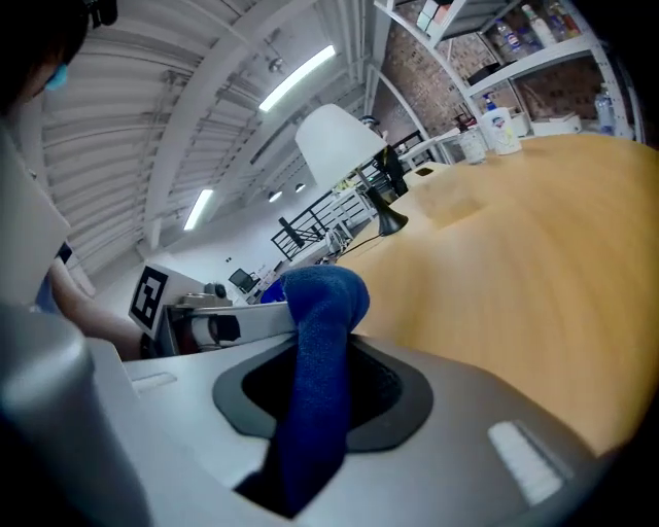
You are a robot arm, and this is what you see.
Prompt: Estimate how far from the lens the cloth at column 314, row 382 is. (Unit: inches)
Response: The cloth at column 314, row 382 sits about 2.8 in away.

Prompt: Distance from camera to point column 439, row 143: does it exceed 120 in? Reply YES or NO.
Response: NO

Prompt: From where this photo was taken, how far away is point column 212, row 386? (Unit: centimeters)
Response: It's roughly 3.9 cm from the lens.

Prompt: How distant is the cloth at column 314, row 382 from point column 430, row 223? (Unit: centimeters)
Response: Around 37.9 cm, point to point.

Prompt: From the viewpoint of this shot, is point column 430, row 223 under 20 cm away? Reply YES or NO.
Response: NO

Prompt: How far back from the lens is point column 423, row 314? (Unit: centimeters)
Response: It's 18.1 cm away.

